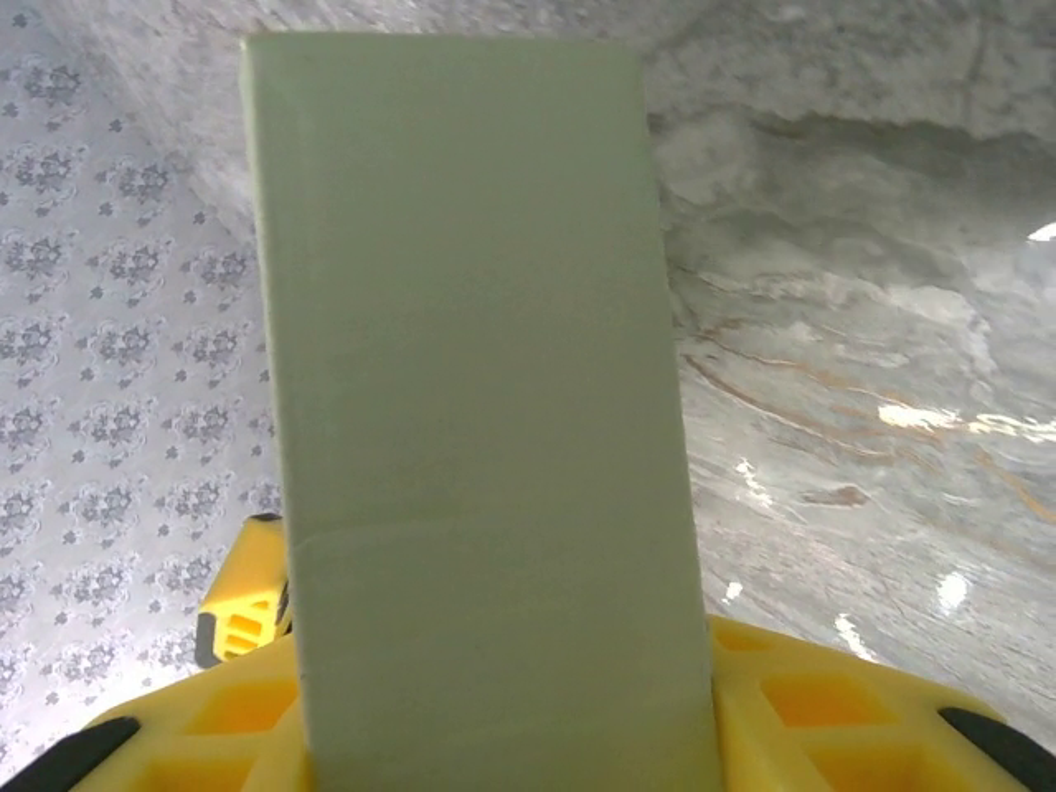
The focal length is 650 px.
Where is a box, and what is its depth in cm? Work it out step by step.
Location: (471, 413)
Edges: (279, 434), (678, 395)
Span in pixels = sqrt((678 - 279)**2 + (434 - 395)**2) = 401 px
Actual span ~ 4.0 cm
Depth = focal length * actual span / span in pixels = 650 * 4.0 / 401 = 6.5 cm
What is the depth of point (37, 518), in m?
0.66
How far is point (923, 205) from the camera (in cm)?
8.6
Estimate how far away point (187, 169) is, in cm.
57.5
